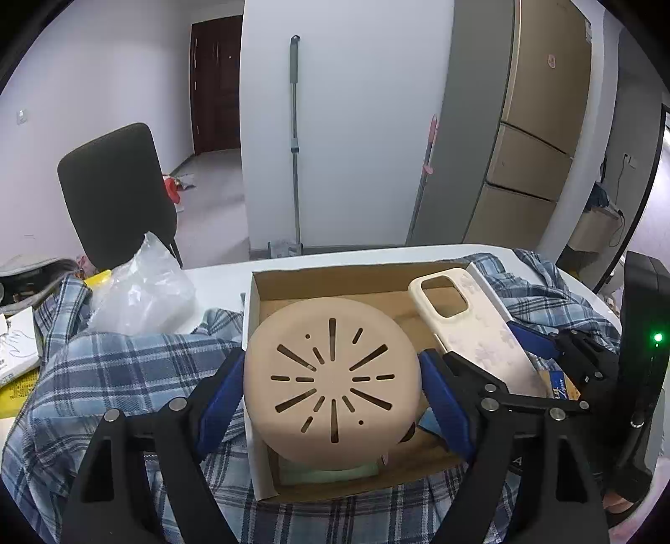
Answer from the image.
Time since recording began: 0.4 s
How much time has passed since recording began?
0.4 seconds have passed since recording began.
Kindly provide the distance between the round slotted cover @ (333,379) and the spot at (342,278). I need it in centimetres.
15
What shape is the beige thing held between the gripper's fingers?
It is round, with slightly flattened sides.
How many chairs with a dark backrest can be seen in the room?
Just one
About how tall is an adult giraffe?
About 4.3 to 5.5 metres
Is the round slotted cover @ (333,379) out past 6.2 cm from the camera? Write 1 for yes and 0 for no.
1
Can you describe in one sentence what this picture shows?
A black and blue gripper holds a beige slotted object over an open cardboard box on a table with a plaid cloth, with a chair and a refrigerator in the room behind.
Where along the depth axis is the spot at (529,250), counting from the camera, in centimetres?
105
